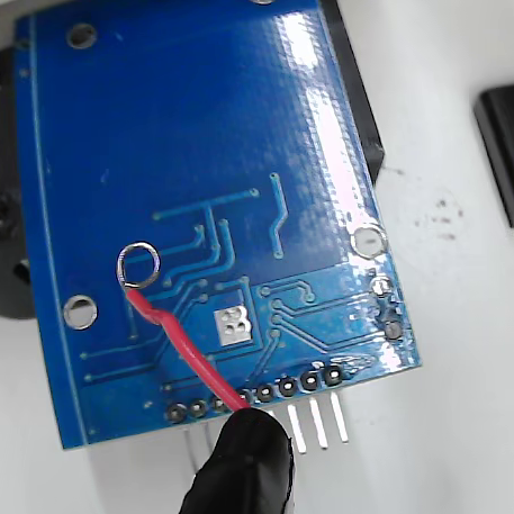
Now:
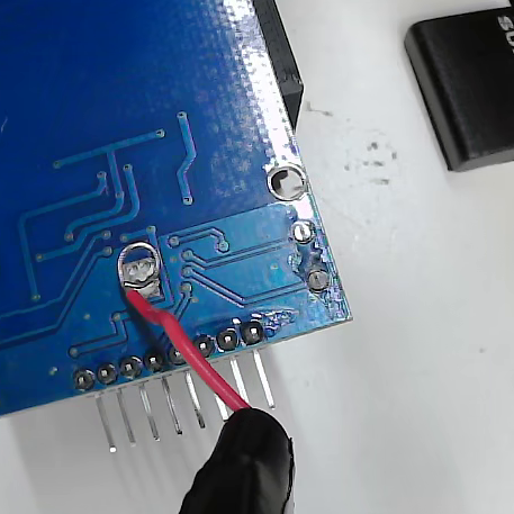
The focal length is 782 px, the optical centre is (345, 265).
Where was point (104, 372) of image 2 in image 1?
[196, 407]
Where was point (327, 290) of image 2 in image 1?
[401, 339]
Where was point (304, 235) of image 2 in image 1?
[382, 290]
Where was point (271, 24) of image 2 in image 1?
[356, 93]
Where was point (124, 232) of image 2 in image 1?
[219, 281]
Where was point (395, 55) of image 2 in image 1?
[464, 120]
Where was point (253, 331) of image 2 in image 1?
[334, 374]
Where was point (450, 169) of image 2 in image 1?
[511, 226]
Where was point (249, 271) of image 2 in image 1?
[331, 321]
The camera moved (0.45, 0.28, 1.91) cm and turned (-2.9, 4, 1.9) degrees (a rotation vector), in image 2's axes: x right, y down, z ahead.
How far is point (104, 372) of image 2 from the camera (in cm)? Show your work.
In image 1: (196, 407)
Lens distortion: too large to triangulate
Depth ≈ 15.0 cm
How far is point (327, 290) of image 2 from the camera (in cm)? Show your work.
In image 1: (401, 339)
Lens distortion: small
Without the rotation = (401, 339) rotated by (2.9, -4, -1.9) degrees = (348, 298)
Disparity in x = 348 - 327 = 21 px
Pixels from centre = 348 - 345 = 3 px
Depth = (focal length * move right - pixels from centre * move ahead) / disparity = (782 * 0.45 - 3 * 1.91) / 21 = (351.9 - 5.73) / 21 = 346.17 / 21 = 16.5 cm
